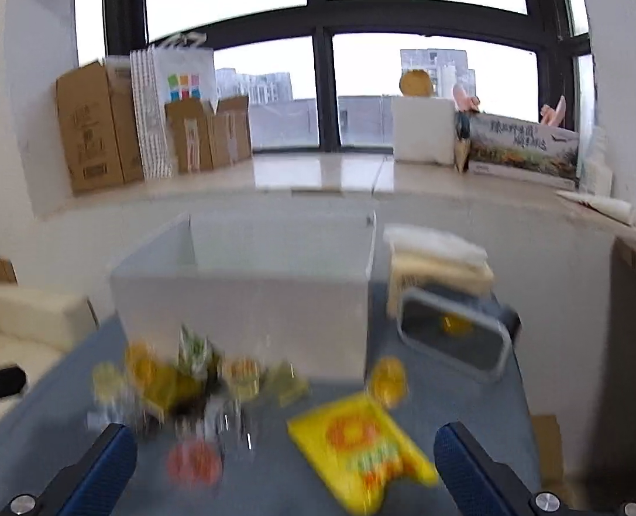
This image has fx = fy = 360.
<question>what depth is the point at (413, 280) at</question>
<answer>around 42.9 cm</answer>
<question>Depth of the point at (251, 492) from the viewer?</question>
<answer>around 23.0 cm</answer>
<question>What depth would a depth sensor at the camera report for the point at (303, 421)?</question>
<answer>around 29.7 cm</answer>
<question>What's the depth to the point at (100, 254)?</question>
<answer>around 78.2 cm</answer>
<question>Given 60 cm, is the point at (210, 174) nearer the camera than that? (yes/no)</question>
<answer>no</answer>
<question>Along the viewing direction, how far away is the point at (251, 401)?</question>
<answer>around 32.6 cm</answer>
